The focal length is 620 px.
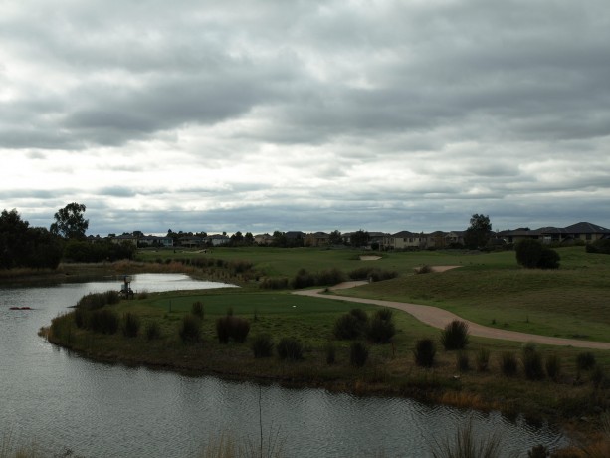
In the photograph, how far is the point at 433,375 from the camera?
1728cm

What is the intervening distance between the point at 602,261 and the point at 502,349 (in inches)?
1361

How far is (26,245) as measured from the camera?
79312 mm

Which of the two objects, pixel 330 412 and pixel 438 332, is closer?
pixel 330 412

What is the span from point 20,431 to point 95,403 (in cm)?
266

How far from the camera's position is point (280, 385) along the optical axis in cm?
1833

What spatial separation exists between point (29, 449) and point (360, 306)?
21.0m

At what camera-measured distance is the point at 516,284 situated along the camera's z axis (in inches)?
1289

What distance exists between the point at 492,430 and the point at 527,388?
8.65 feet

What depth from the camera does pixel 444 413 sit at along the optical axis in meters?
15.1

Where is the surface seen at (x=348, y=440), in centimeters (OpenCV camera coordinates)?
(95, 457, 1348)

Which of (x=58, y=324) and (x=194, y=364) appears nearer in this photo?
(x=194, y=364)

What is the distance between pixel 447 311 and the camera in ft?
96.5

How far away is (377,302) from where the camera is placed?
33.7 meters

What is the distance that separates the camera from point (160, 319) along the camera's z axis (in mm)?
27484

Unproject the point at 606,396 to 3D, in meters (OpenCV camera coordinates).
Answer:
(6.97, 3.87, 14.40)

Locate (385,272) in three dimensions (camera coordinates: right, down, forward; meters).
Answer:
(6.20, 3.33, 47.97)

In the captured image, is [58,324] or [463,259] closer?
[58,324]

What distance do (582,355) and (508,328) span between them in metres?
6.86

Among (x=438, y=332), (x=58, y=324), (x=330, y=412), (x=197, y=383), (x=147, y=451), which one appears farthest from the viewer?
(x=58, y=324)

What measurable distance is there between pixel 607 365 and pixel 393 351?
6.29 m

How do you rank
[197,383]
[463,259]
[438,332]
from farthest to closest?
[463,259] → [438,332] → [197,383]

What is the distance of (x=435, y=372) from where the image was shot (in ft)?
58.1
